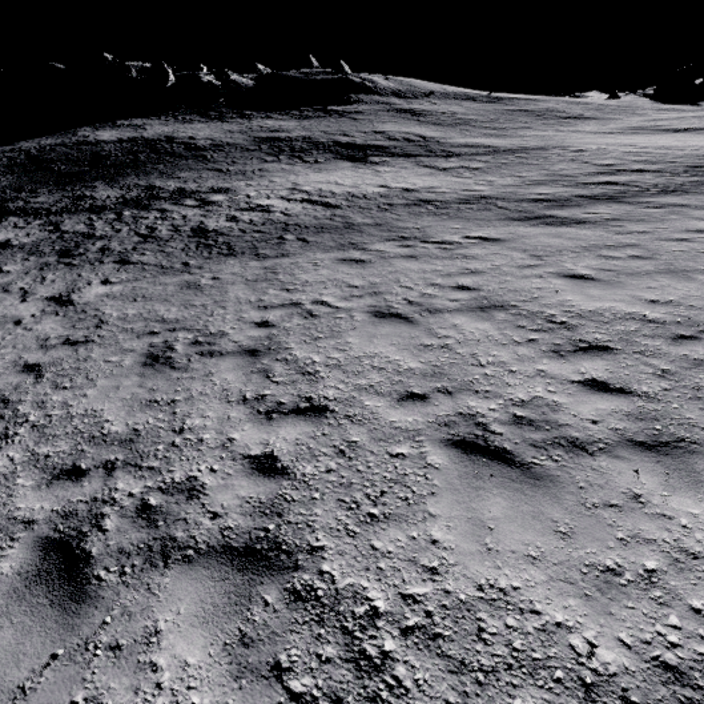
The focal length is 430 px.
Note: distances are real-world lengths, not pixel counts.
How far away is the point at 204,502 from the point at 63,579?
1.24m

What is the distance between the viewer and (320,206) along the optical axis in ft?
60.3

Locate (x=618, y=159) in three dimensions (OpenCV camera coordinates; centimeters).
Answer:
(1451, -1046, 2291)

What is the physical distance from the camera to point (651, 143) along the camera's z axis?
28280mm

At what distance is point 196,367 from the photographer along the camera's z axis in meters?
7.05

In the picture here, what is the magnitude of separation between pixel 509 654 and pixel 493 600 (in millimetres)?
365

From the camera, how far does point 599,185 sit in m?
17.4

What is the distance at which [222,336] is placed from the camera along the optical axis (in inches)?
319

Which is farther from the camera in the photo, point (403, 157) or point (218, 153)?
point (218, 153)

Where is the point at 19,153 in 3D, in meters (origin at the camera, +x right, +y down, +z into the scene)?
(-25.61, -15.21, 35.33)

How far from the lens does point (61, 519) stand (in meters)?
4.40

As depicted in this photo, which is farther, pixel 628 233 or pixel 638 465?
pixel 628 233

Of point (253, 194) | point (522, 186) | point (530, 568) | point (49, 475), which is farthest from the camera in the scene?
point (253, 194)

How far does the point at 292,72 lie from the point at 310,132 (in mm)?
38594

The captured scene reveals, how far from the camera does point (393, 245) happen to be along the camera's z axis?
41.5 feet

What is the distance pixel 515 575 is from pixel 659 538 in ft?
4.05

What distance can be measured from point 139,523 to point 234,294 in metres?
6.72

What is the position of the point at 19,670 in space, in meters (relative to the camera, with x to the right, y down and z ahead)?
(-2.38, 2.29, 3.09)

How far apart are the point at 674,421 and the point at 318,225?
13153 millimetres

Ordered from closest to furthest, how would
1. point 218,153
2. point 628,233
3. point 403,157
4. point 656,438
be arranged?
point 656,438 → point 628,233 → point 403,157 → point 218,153

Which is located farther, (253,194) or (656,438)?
(253,194)

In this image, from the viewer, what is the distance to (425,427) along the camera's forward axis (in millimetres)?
4872

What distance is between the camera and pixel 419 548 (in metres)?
3.46
